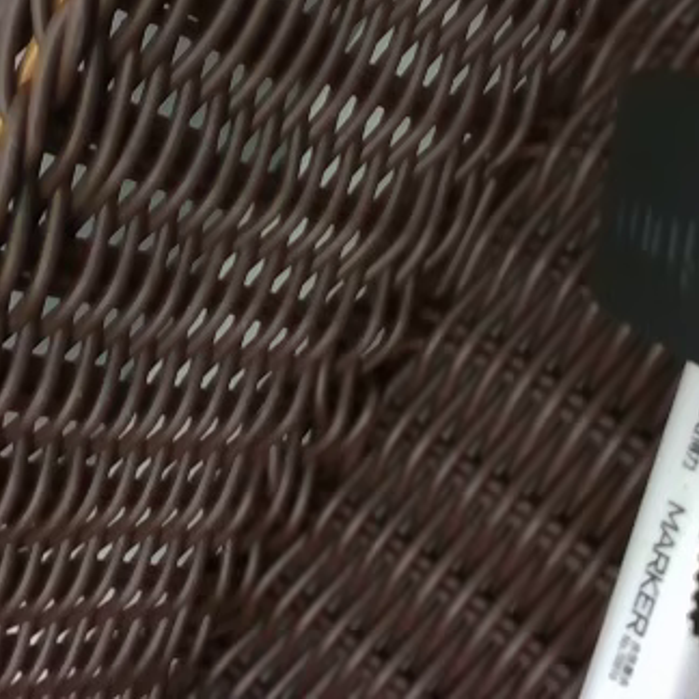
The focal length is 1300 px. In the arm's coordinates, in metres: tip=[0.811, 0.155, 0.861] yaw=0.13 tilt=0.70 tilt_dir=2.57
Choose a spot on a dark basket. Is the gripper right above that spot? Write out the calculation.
Dark basket: pixel (234, 387)
Going straight down, the gripper lands at: (632, 388)
Gap right in the picture ≈ -0.064 m
Gap up in the picture ≈ -0.002 m
Picture right, in the arm's axes = (cos(yaw), sin(yaw)) = (cos(0.13), sin(0.13)) = (0.992, 0.130)
Picture up, in the arm's axes = (-sin(yaw), cos(yaw)) = (-0.130, 0.992)
Move = gap right * picture right + gap up * picture up = -0.064 * (0.992, 0.130) + (-0.002) * (-0.130, 0.992) = (-0.063, -0.010) m
Target = tip + move = (0.811, 0.155) + (-0.063, -0.010) = (0.748, 0.145) m
Distance to move = sqrt((-0.063)^2 + (-0.010)^2) = 0.064 m
Lined up (within 0.02 m)? 0.064 >= 0.02, so no
